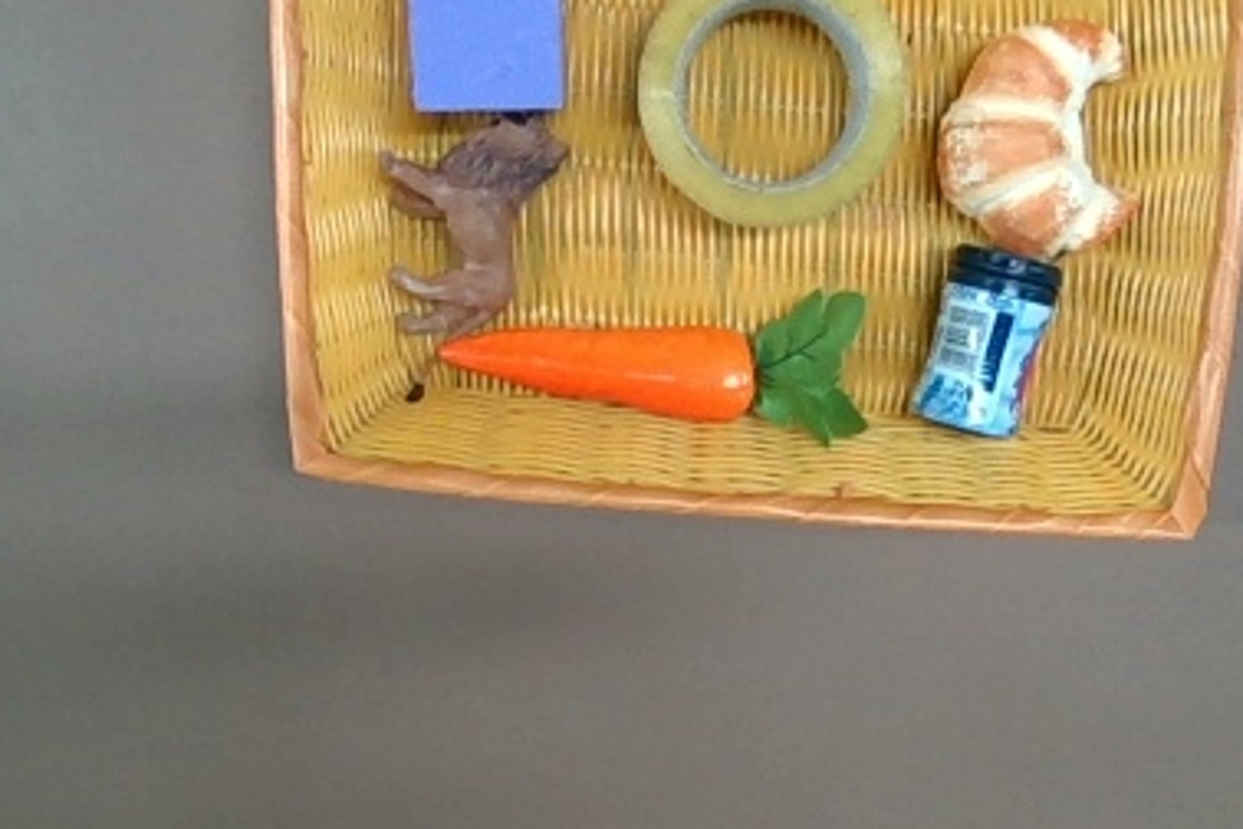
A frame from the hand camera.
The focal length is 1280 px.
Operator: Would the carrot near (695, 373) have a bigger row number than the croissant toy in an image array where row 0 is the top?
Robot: yes
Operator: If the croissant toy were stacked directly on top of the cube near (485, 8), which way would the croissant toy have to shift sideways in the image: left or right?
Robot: left
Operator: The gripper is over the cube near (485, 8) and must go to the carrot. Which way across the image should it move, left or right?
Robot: right
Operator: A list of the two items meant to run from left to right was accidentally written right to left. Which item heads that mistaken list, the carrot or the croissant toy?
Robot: the croissant toy
